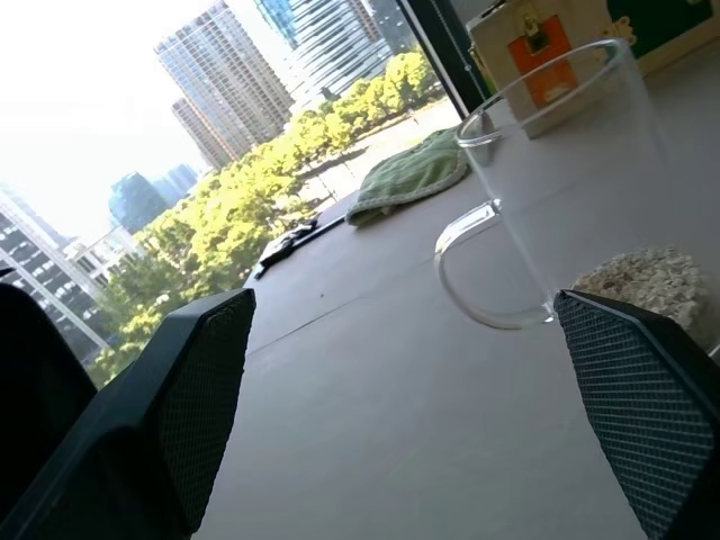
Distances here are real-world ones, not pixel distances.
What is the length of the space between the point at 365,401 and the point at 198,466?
0.209 m

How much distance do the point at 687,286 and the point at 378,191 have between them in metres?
0.447

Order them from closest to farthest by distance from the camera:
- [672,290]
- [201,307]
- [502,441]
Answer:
[201,307]
[672,290]
[502,441]

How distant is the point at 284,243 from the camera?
2.279 ft

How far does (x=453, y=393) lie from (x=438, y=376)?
0.019 m

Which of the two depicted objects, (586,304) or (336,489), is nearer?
(586,304)

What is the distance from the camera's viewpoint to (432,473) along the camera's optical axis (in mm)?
199

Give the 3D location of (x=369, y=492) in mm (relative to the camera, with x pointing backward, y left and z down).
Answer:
(-212, -5, 106)

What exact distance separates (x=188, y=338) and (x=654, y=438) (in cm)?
7.5

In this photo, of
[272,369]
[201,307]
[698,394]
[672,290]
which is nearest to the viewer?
[698,394]

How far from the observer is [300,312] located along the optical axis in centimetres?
46.1

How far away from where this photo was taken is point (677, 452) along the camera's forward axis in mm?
63

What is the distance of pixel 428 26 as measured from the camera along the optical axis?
0.812 meters

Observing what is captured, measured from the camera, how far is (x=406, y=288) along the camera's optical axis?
0.358 m

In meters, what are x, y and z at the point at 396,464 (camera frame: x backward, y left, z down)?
(-0.216, -0.018, 0.094)

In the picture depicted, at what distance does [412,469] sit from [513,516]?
0.056 meters

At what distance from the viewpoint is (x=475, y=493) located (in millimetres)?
179

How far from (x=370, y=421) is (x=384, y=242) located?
0.823 feet

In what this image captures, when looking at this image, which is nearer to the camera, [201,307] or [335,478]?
[201,307]

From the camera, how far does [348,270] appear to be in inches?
18.68

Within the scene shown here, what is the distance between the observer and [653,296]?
0.520 feet

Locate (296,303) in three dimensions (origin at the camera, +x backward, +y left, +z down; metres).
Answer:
(-0.491, 0.070, 0.034)
